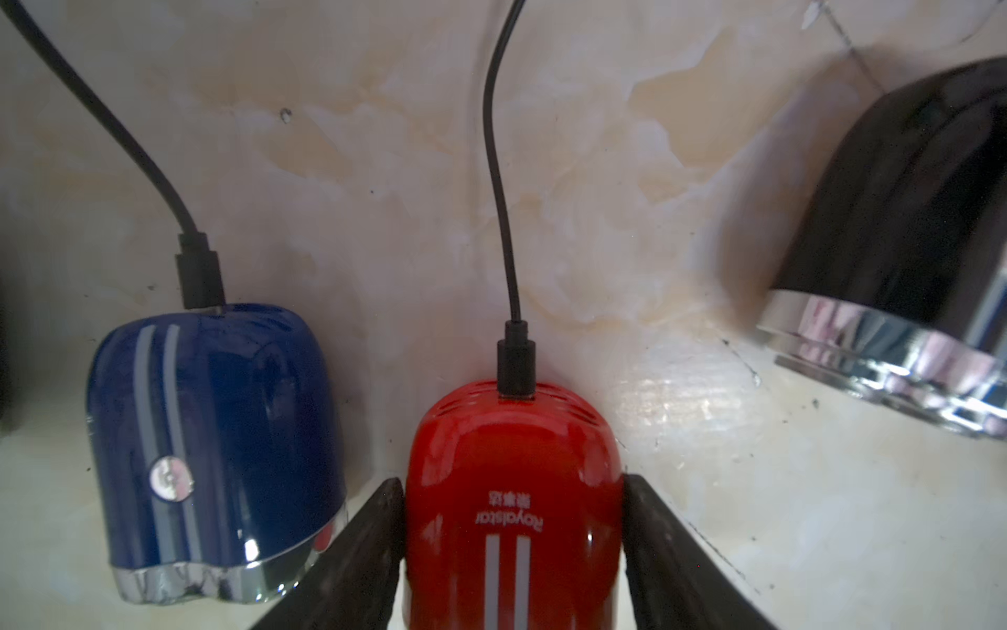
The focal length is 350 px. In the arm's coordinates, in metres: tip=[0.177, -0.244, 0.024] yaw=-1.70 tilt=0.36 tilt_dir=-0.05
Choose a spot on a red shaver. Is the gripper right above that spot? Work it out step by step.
Red shaver: pixel (512, 479)
Going straight down, the gripper lands at: (506, 503)
Offset right in the picture ≈ 0.002 m
Offset up in the picture ≈ 0.016 m
Picture right, in the arm's axes = (cos(yaw), sin(yaw)) = (cos(-1.70), sin(-1.70)) = (-0.129, -0.992)
Picture up, in the arm's axes = (-sin(yaw), cos(yaw)) = (0.992, -0.129)
Move = offset right × picture right + offset up × picture up = 0.002 × (-0.129, -0.992) + 0.016 × (0.992, -0.129) = (0.016, -0.004) m
Target = tip + move = (0.177, -0.244) + (0.016, -0.004) = (0.193, -0.248) m
Length of the move = √(0.016² + (-0.004)²) = 0.016 m
Lined up (within 0.02 m)? 0.016 < 0.02, so yes
